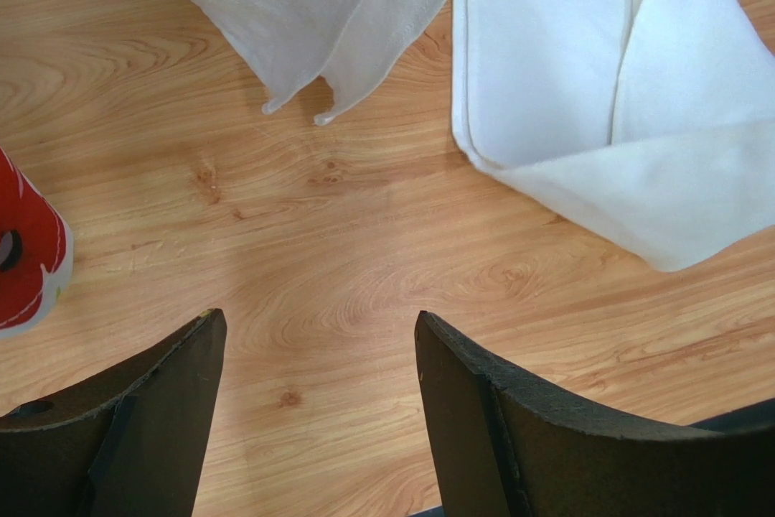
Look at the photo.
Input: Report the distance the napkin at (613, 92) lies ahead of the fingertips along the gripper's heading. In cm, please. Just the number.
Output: 27.8
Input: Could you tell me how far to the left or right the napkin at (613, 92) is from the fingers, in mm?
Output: 242 right
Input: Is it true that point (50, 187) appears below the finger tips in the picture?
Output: no
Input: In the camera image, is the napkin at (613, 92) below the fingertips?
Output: no
